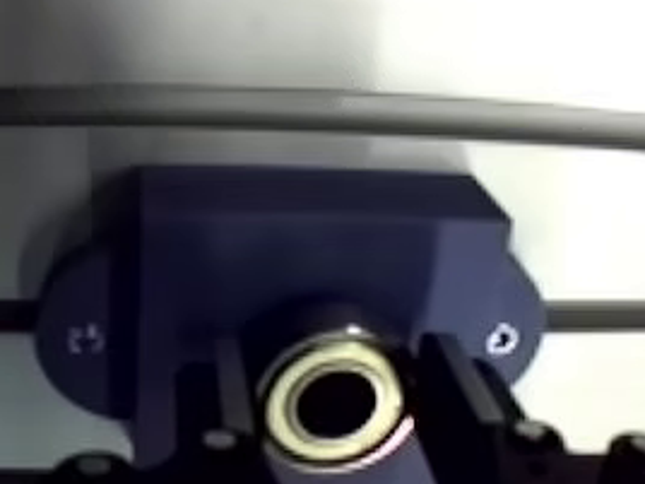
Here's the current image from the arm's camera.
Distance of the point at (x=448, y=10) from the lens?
Estimated at 18.8 centimetres.

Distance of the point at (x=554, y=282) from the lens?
Estimated at 22.5 centimetres.

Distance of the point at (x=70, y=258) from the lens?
Estimated at 19.1 centimetres.

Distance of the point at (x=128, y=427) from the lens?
Estimated at 21.6 centimetres.

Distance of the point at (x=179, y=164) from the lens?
Estimated at 19.0 centimetres.

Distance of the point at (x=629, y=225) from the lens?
Estimated at 22.2 centimetres.

